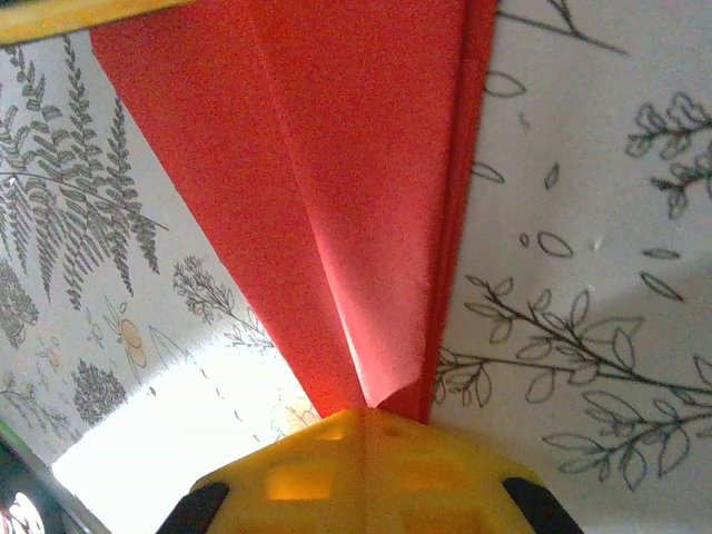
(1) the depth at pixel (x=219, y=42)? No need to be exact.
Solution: It's about 8 centimetres away.
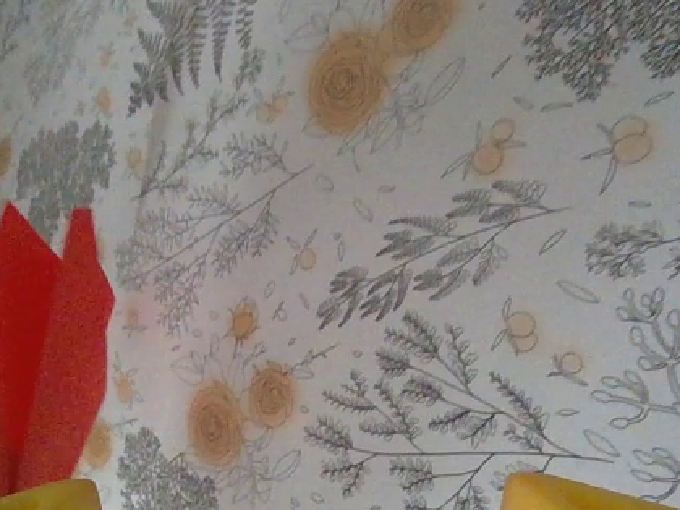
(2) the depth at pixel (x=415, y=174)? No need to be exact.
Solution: It's about 25 centimetres away.
